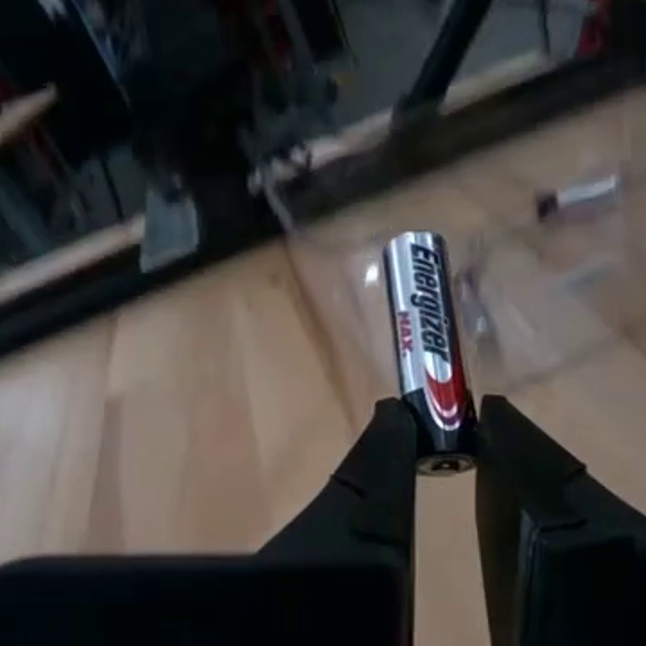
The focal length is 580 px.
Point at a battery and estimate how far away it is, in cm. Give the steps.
Position in the image: (424, 323)
Edges: (397, 358), (459, 347)
Size in pixels = √((459 − 397)² + (358 − 347)²) = 63 px
True size ≈ 1.2 cm
Distance = focal length × true size / size in pixels = 580 × 1.2 / 63 = 11.0 cm
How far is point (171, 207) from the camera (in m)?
0.528
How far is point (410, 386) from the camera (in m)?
0.104
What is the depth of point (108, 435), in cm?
33.8
